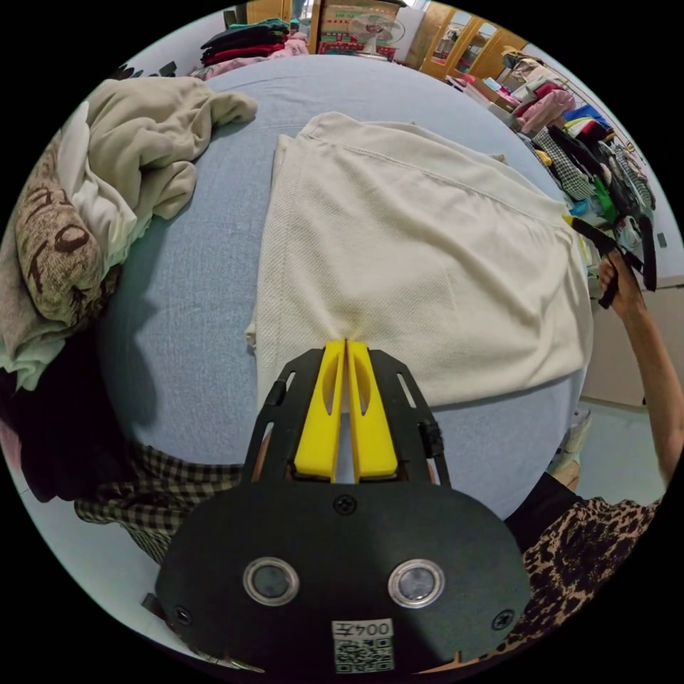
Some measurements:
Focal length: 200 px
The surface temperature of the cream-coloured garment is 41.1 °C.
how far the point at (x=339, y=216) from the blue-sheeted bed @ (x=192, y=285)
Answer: About 173 mm.
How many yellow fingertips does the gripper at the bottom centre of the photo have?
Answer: The gripper has two yellow fingertips.
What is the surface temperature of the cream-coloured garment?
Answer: The surface temperature of the cream-coloured garment is 41.1 °C.
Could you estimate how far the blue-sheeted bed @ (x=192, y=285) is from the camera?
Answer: About 177 mm.
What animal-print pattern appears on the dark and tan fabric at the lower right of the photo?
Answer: Leopard
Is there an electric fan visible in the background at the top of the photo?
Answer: Yes, there is.
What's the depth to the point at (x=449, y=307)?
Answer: About 186 mm.
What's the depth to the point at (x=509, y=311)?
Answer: About 195 mm.
